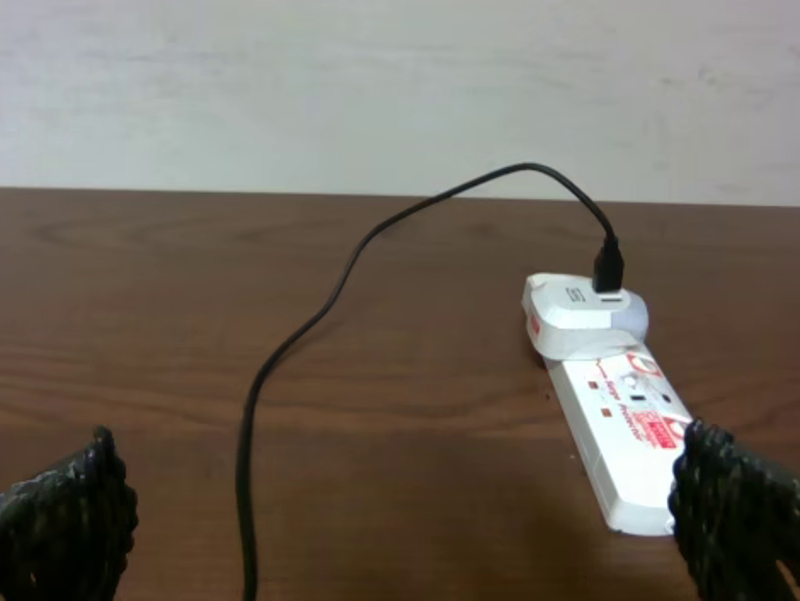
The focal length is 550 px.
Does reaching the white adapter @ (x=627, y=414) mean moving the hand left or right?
I'd say right.
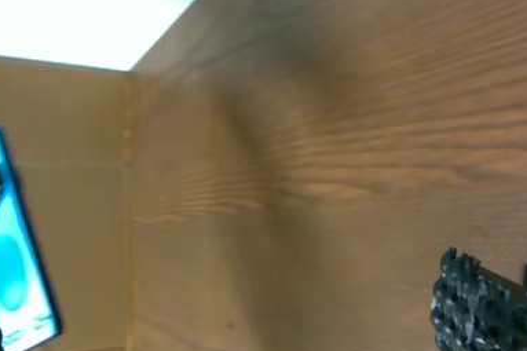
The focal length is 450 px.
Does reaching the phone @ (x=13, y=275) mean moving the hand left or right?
I'd say left.
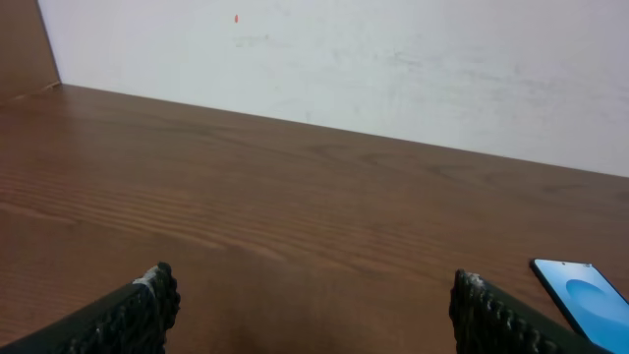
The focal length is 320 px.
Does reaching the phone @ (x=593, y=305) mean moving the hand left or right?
I'd say right.
